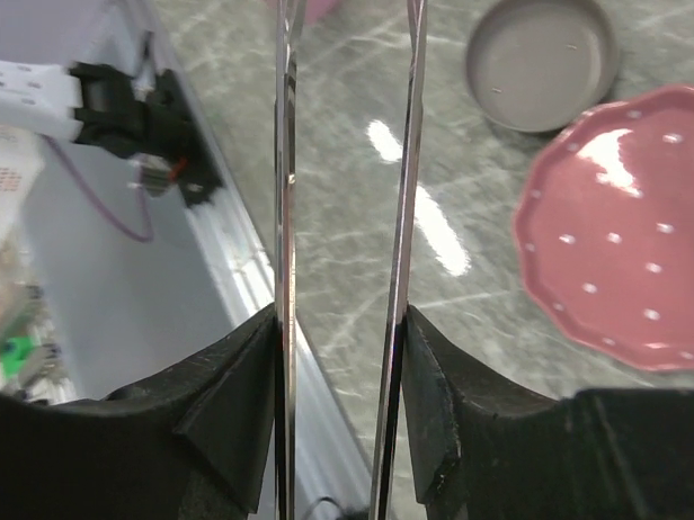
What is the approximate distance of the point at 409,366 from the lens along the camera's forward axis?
11.8 cm

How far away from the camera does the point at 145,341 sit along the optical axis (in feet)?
2.147

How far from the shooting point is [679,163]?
0.304 m

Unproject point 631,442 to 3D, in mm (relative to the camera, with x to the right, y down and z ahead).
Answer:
(20, 13, 31)

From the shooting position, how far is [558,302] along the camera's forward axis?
1.130 feet

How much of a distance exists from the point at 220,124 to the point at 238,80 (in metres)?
0.059

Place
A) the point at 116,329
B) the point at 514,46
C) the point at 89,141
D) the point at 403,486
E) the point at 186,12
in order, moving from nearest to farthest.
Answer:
the point at 514,46 < the point at 403,486 < the point at 89,141 < the point at 186,12 < the point at 116,329

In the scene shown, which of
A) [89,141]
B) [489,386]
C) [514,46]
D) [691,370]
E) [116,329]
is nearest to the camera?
[489,386]

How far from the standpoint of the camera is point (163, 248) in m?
0.631

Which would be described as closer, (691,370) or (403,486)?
(691,370)

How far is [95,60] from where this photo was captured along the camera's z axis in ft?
2.386

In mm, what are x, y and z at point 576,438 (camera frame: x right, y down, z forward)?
(18, 14, 34)

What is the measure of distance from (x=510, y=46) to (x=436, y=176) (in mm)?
126

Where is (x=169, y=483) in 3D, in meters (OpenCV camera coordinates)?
(-0.025, 0.032, 0.064)

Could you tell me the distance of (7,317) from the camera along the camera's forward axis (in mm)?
873

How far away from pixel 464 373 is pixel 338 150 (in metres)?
0.411

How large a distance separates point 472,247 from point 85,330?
0.669 meters

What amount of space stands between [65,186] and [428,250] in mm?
690

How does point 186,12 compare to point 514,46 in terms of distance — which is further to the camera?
point 186,12

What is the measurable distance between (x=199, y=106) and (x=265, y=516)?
522 mm

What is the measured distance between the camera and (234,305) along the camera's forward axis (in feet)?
1.818

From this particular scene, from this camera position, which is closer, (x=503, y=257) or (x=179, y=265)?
(x=503, y=257)

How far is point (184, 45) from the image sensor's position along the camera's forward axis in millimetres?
610
